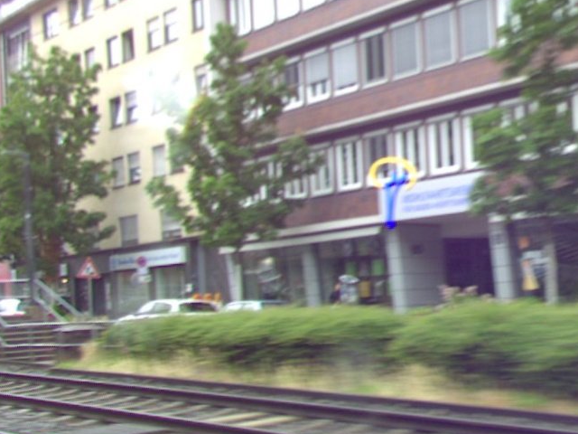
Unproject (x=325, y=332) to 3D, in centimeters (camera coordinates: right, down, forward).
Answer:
(54, 160, 1301)

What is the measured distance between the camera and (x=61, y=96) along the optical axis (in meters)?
43.0

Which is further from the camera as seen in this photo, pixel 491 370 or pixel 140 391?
pixel 140 391

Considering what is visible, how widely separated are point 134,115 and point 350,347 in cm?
3313

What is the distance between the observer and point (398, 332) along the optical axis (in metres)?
12.8

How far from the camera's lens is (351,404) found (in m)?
11.5

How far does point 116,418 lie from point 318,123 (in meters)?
21.9

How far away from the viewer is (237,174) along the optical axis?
30.6 metres

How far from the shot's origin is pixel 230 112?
29736 millimetres

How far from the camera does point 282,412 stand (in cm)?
1138

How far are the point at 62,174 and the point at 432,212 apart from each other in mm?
20217

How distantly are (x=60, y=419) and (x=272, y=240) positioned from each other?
57.5ft

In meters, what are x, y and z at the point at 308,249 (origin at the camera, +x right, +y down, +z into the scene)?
(0.74, 1.08, 32.29)

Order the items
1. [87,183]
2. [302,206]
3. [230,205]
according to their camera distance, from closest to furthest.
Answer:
[230,205], [302,206], [87,183]

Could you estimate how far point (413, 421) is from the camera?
30.9 ft

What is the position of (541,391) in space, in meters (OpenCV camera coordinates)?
(2.96, 2.00, 10.27)

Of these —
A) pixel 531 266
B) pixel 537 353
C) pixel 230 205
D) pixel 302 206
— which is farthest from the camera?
pixel 302 206

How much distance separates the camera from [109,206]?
45.4 metres

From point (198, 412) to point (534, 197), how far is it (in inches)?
543

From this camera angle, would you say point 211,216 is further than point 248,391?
Yes

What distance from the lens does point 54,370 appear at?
1855cm

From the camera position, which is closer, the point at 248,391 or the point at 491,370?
the point at 491,370

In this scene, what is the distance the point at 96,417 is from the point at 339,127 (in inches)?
786
